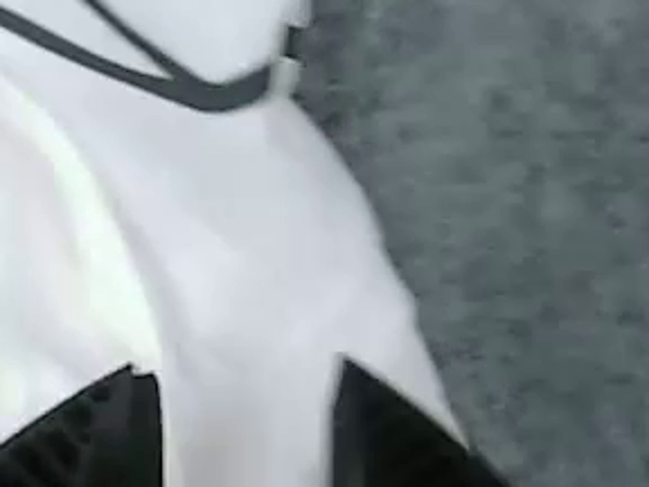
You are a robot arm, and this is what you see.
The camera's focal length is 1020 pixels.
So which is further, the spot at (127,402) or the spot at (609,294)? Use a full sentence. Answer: Measured from the camera, the farther of the spot at (127,402) and the spot at (609,294) is the spot at (609,294).
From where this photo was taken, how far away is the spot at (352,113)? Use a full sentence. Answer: The depth at the spot at (352,113) is 7.0 inches.
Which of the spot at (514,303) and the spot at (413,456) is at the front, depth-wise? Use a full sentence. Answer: Measured from the camera, the closer of the spot at (514,303) and the spot at (413,456) is the spot at (413,456).
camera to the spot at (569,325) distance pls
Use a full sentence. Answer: The distance between the lens and the spot at (569,325) is 8.2 inches.
